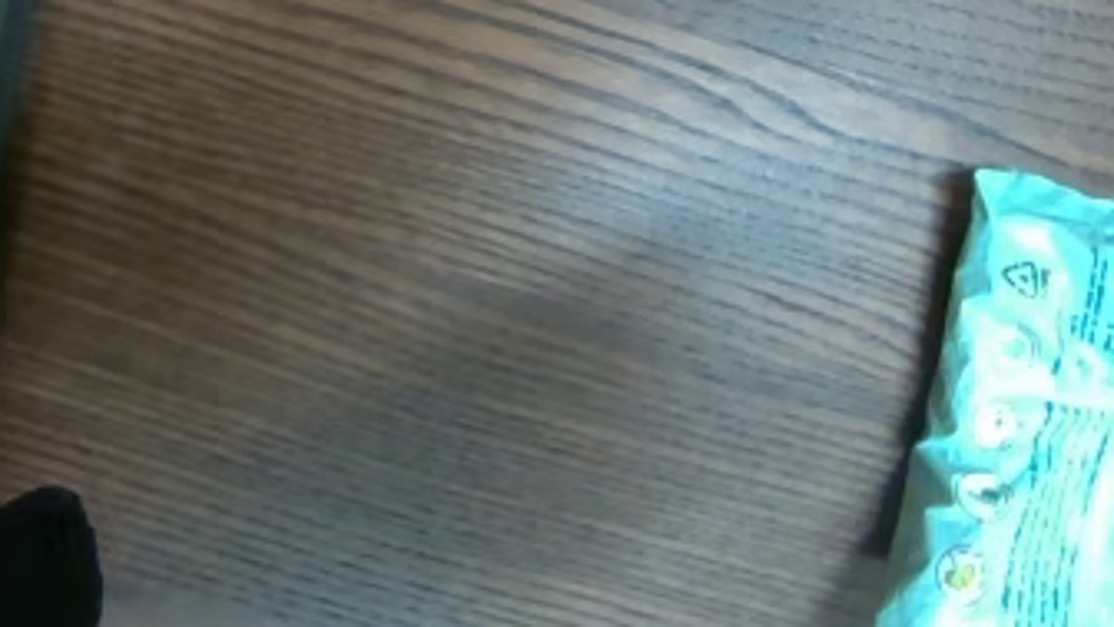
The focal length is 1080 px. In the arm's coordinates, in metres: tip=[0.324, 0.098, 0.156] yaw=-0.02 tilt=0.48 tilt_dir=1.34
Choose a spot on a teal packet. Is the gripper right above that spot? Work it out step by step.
Teal packet: at (1112, 330)
Spot straight below the gripper: (570, 319)
Error right in the picture ≈ 0.125 m
Error up in the picture ≈ 0.001 m
Picture right, in the arm's axes = (cos(yaw), sin(yaw)) = (cos(-0.02), sin(-0.02)) = (1.000, -0.020)
Picture up, in the arm's axes = (-sin(yaw), cos(yaw)) = (0.020, 1.000)
Move = error right × picture right + error up × picture up = 0.125 × (1.000, -0.020) + 0.001 × (0.020, 1.000) = (0.125, -0.002) m
Goal = tip + move = (0.324, 0.098) + (0.125, -0.002) = (0.449, 0.096) m
Length of the move = √(0.125² + (-0.002)²) = 0.125 m
Lined up (within 0.02 m)? 0.125 ≥ 0.02, so no
